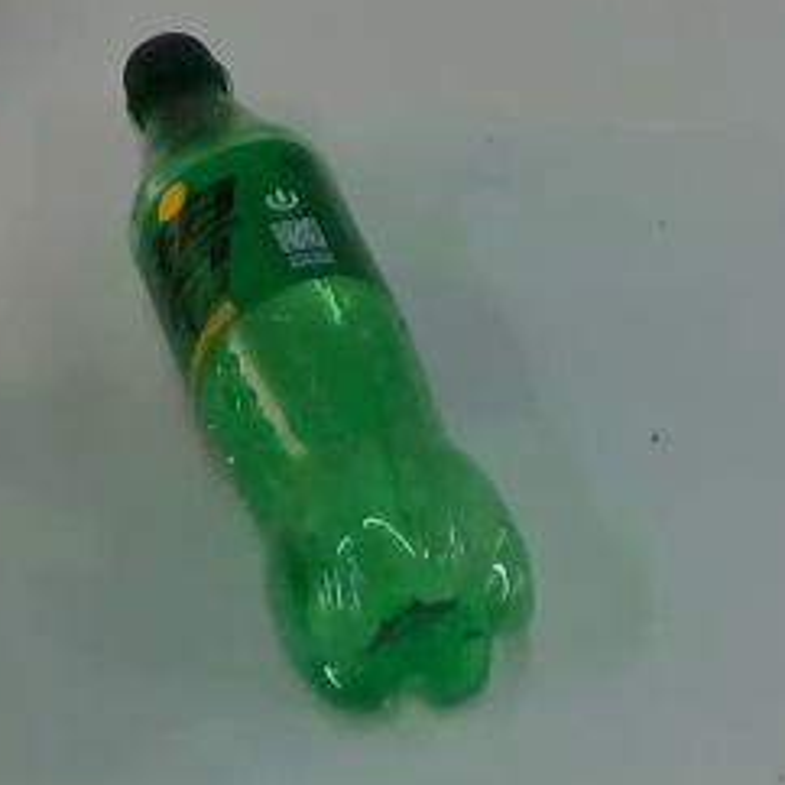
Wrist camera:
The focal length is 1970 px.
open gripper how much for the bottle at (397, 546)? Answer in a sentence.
The bottle at (397, 546) measures 5.6 cm across.

